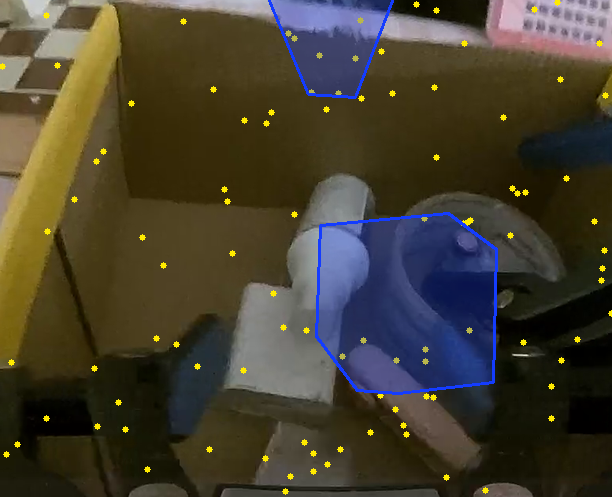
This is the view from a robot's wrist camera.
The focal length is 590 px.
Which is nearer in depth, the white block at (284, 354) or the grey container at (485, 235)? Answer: the white block
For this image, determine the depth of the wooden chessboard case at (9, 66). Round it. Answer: 30 centimetres
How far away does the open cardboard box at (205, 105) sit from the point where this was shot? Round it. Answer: 26 centimetres
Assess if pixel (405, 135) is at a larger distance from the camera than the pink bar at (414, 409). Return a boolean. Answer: true
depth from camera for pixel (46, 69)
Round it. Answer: 30 centimetres
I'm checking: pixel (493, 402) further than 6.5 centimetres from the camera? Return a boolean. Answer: true
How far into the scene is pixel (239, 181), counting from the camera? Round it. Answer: 30 centimetres
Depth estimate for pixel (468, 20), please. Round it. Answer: 52 centimetres
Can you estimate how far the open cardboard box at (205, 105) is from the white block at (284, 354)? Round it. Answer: 12 centimetres
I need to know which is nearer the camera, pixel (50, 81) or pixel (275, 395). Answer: pixel (275, 395)
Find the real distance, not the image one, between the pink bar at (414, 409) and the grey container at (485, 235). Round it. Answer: 9 centimetres
